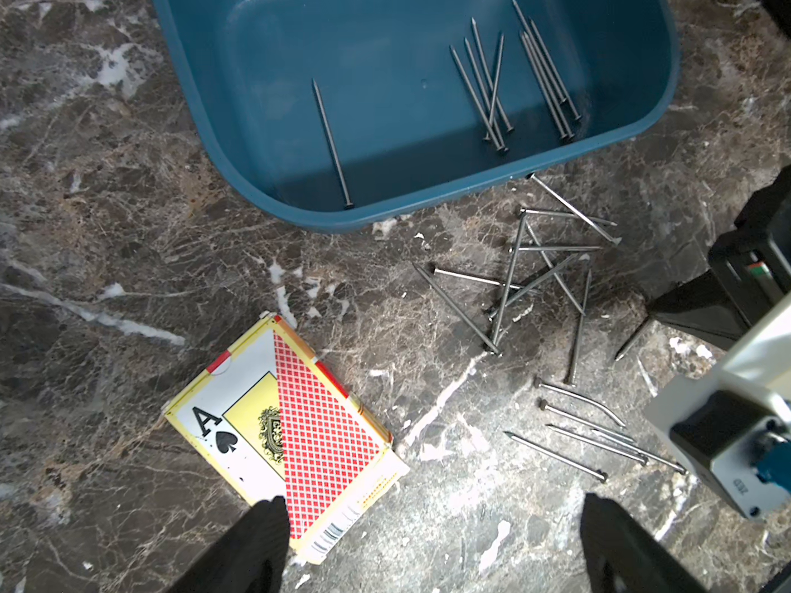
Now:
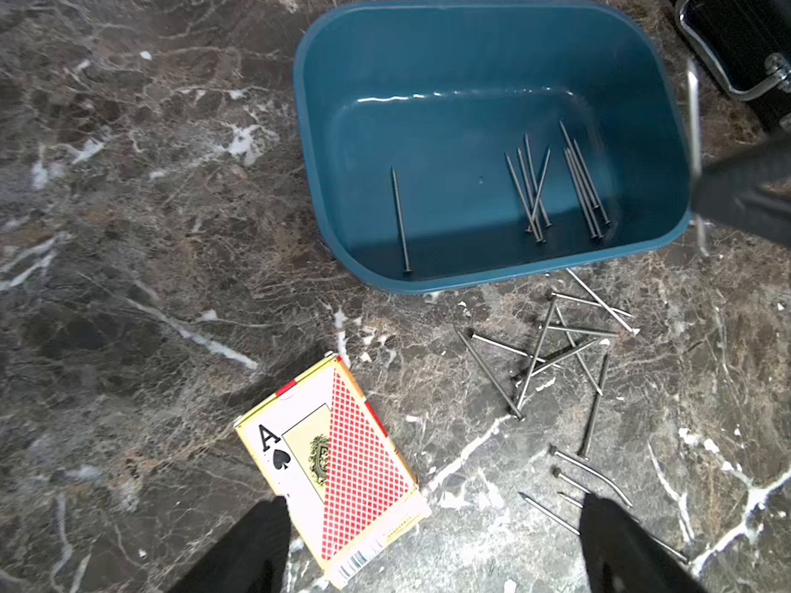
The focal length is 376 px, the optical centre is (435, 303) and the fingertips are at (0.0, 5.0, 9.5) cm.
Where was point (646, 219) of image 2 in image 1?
[620, 105]
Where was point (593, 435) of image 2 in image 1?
[579, 360]
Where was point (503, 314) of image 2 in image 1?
[468, 241]
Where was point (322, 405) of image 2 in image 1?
[265, 374]
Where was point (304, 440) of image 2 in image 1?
[250, 416]
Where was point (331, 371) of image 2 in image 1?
[270, 334]
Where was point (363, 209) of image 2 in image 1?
[282, 136]
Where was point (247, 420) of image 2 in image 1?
[177, 404]
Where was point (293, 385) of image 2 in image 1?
[227, 357]
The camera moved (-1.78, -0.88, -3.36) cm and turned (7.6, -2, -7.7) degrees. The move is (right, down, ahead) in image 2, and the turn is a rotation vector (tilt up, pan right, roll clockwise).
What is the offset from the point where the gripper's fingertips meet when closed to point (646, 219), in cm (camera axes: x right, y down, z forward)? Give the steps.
In image 1: (620, 105)
Lens distortion: small, but non-square pixels can throw off triangulation
Depth by eye: about 27.3 cm
Right of the camera: about 15.4 cm
Down from the camera: about -5.7 cm
Offset = (right, down, depth) - fingertips = (15.4, -5.7, 27.3) - (0.0, 5.0, 9.5) = (15.4, -10.7, 17.8) cm
Is that point where the fingertips would close? no
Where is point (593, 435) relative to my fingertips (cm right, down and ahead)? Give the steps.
In image 1: (579, 360)
Lens distortion: small
Corrected for the turn = (579, 360) rotated by (-7.6, 2, 7.7) degrees = (586, 434)
Disparity in x = 586 - 593 = -7 px, too small to triangulate
Depth by eye: about 27.2 cm
Right of the camera: about 11.5 cm
Down from the camera: about 9.0 cm
Offset = (right, down, depth) - fingertips = (11.5, 9.0, 27.2) - (0.0, 5.0, 9.5) = (11.5, 4.0, 17.7) cm
Is that point where the fingertips would close? no
